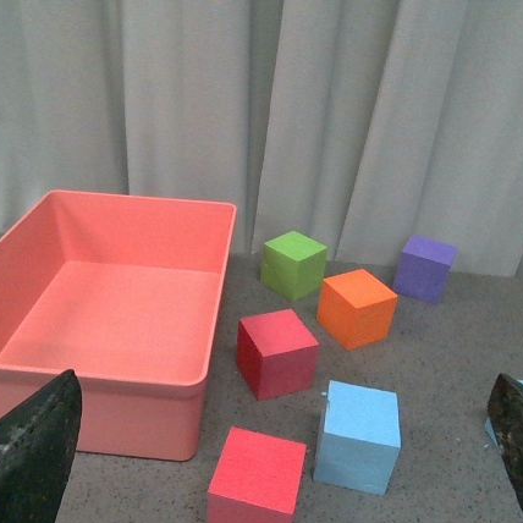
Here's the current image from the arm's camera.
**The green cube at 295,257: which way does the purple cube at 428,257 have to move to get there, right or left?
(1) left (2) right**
(1) left

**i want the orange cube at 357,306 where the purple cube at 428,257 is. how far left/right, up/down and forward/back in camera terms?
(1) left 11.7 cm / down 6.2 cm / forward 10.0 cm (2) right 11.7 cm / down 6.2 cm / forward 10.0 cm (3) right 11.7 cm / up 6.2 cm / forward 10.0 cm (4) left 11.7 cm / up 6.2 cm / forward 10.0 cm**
(3) right 11.7 cm / up 6.2 cm / forward 10.0 cm

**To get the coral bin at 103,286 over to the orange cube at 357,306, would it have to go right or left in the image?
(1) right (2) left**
(1) right

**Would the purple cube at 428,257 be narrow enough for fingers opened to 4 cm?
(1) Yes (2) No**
(2) No

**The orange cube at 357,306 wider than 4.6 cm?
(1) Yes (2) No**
(1) Yes

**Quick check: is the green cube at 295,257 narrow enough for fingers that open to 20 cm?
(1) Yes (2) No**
(1) Yes

